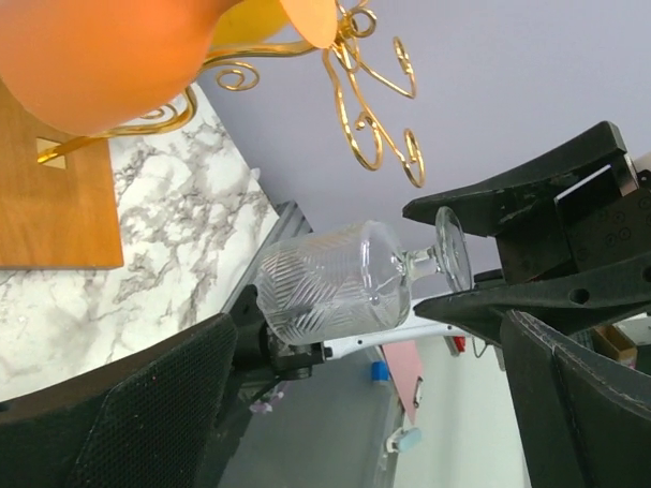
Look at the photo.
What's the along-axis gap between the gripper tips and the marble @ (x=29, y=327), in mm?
133 millimeters
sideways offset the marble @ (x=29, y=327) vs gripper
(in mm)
302 millimeters left
